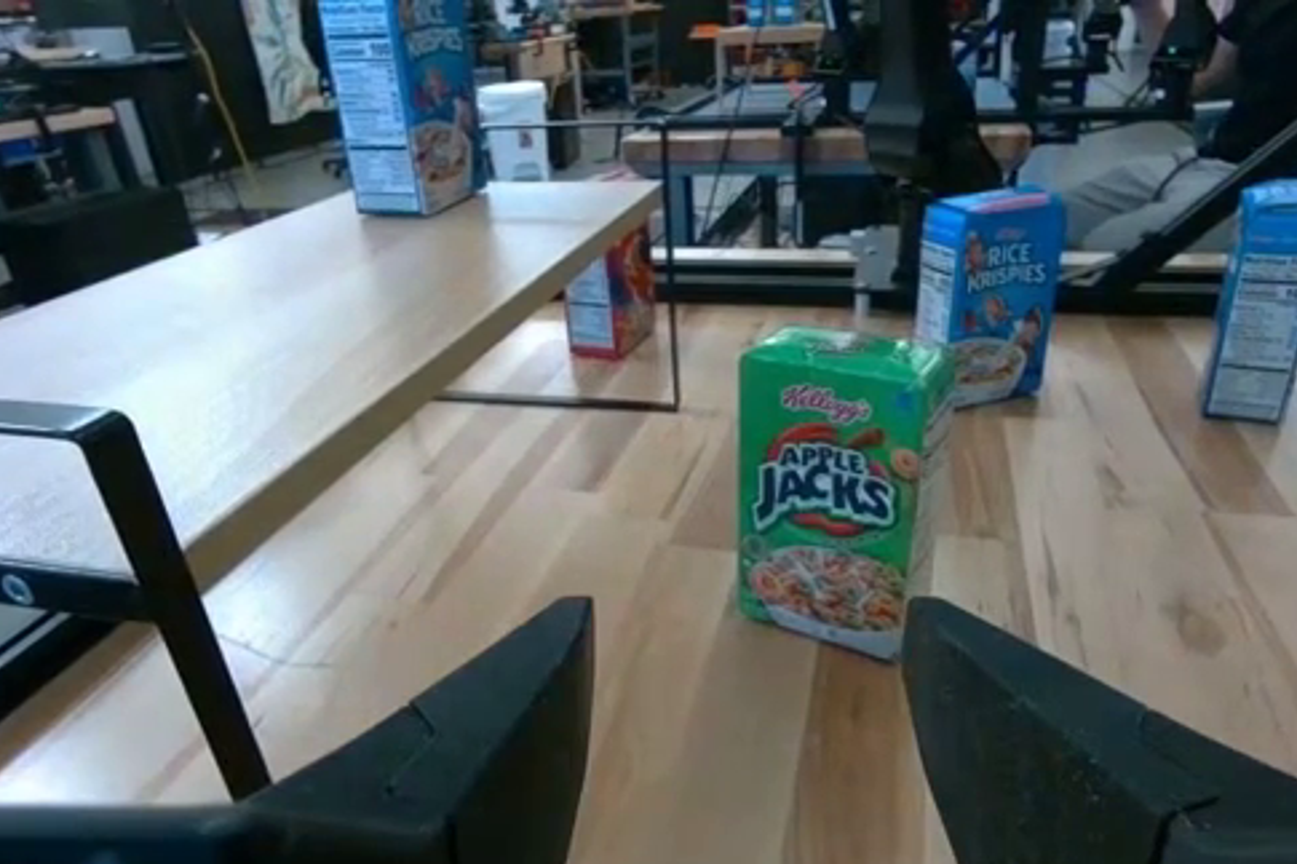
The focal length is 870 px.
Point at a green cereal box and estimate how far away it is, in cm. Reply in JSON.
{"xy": [846, 391], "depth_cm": 30.5}
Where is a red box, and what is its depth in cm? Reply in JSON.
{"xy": [608, 295], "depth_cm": 63.9}
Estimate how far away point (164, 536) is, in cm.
16.9
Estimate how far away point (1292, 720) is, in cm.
31.0
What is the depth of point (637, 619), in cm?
38.7
